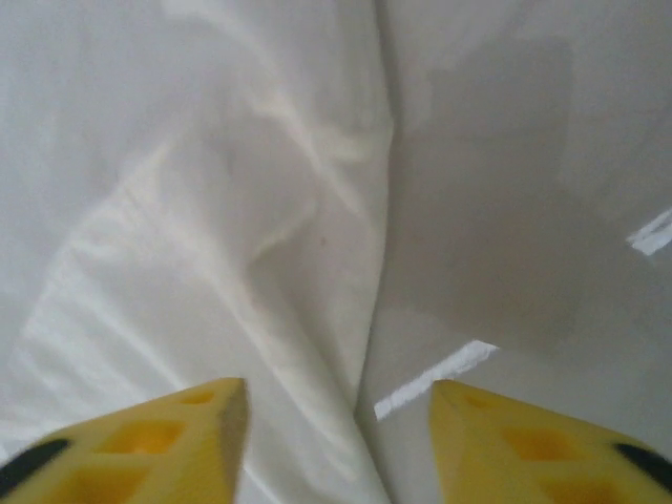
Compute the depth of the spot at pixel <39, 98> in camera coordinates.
I'd estimate 129 mm.

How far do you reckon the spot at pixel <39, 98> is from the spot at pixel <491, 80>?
About 134 mm.

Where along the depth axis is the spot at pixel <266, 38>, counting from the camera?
Roughly 100 mm from the viewpoint.

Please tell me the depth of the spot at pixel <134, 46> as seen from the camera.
About 113 mm.

